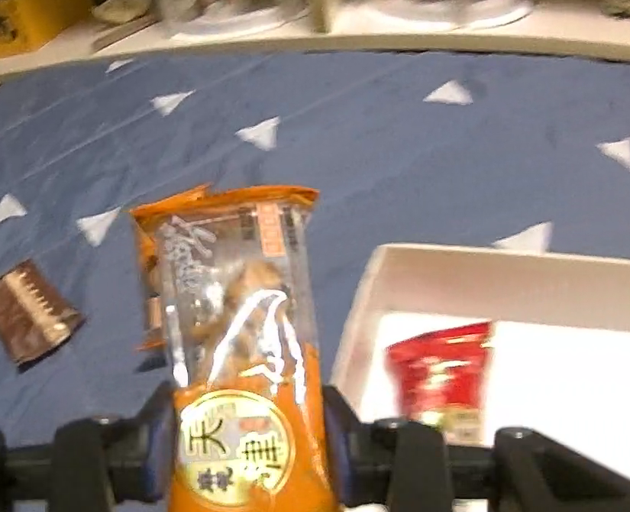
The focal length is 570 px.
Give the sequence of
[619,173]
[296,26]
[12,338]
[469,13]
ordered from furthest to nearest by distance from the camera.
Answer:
[296,26] → [469,13] → [619,173] → [12,338]

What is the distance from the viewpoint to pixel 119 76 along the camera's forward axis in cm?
57.1

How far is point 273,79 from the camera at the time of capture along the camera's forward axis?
1.707ft

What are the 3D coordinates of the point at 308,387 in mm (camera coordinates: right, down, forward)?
(-1, 30, 128)

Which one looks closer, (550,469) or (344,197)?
(550,469)

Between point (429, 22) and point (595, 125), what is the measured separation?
0.22m

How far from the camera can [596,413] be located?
268 mm

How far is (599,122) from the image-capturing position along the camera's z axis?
0.43 m

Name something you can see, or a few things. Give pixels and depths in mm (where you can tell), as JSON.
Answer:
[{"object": "orange-and-clear snack bag", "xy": [241, 352]}, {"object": "white box", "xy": [596, 283], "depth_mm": 287}, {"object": "red packet", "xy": [440, 371], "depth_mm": 271}]

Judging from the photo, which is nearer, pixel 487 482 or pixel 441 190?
pixel 487 482

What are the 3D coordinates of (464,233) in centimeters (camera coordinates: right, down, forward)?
(9.9, -1.5, 36.6)

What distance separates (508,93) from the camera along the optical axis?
465mm

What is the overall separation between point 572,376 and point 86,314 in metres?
0.30

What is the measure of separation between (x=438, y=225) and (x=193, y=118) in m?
0.24

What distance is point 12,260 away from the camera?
0.39 metres

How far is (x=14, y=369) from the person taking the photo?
32.8 centimetres

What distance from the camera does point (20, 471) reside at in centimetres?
7.9

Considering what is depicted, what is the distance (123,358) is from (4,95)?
45.4 centimetres
